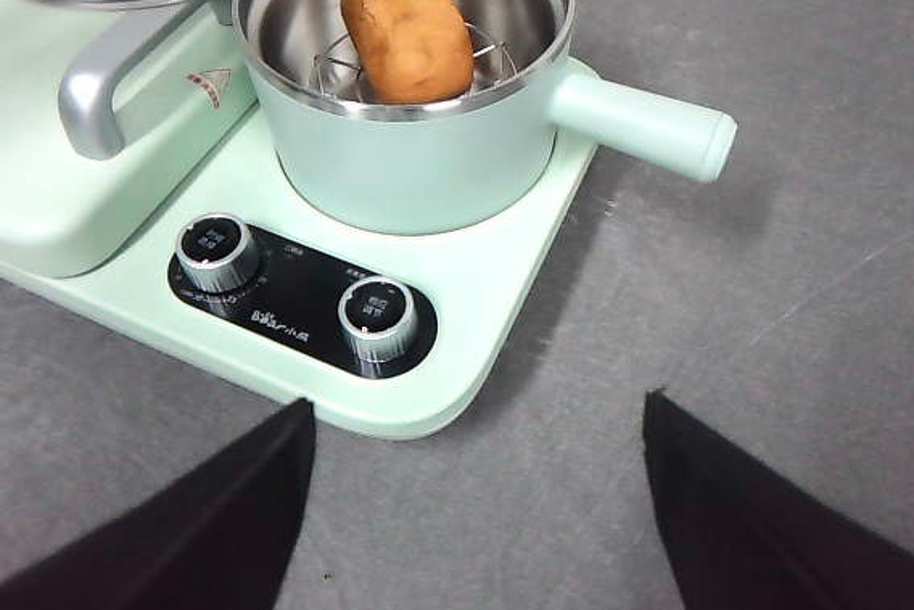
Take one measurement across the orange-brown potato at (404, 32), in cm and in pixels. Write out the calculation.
True span ~ 5.2 cm
Edge pixels: (357, 51), (459, 12)
Span in pixels = sqrt((459 - 357)**2 + (51 - 12)**2) = 109 px
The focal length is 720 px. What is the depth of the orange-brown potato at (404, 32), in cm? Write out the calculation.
Depth = focal length * true span / span in pixels = 720 * 5.2 / 109 = 34.3 cm
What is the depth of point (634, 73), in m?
0.517
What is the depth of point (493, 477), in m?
0.346
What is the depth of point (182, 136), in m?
0.369
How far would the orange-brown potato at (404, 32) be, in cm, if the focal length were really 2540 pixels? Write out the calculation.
Depth = focal length * true span / span in pixels = 2540 * 5.2 / 109 = 121.2 cm
